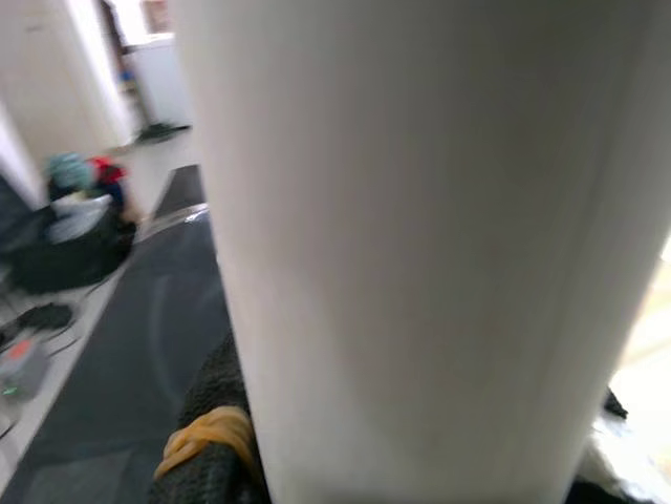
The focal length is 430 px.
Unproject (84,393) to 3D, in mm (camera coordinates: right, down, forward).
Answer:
(-181, 99, 301)

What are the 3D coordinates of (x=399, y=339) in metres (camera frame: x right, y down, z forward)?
(0.008, 0.011, 0.052)

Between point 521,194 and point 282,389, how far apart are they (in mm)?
42

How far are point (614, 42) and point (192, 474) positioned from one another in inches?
2.92

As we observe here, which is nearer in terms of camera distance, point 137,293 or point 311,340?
point 311,340

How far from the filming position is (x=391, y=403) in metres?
0.06

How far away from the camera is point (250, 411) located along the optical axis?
0.228 feet

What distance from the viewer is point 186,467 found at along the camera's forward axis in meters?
0.06

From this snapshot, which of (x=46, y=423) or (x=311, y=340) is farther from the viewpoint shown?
(x=46, y=423)

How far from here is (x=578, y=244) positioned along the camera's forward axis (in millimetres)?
46

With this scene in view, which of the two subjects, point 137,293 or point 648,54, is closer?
point 648,54

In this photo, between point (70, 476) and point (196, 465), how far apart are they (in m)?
0.25

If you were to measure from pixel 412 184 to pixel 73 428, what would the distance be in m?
0.32

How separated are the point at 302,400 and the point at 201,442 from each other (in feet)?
0.06

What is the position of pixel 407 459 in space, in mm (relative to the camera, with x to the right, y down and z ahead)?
(11, 30, 62)

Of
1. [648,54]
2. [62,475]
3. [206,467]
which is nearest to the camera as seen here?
[648,54]

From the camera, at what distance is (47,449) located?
265 millimetres

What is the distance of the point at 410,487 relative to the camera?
6.5 cm

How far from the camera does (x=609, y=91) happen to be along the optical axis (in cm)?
3.9

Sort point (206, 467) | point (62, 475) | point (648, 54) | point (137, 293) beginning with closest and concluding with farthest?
1. point (648, 54)
2. point (206, 467)
3. point (62, 475)
4. point (137, 293)

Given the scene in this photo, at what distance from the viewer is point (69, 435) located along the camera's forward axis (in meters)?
0.27

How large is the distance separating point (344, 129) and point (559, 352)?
0.04m

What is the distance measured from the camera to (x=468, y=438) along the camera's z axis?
59 mm
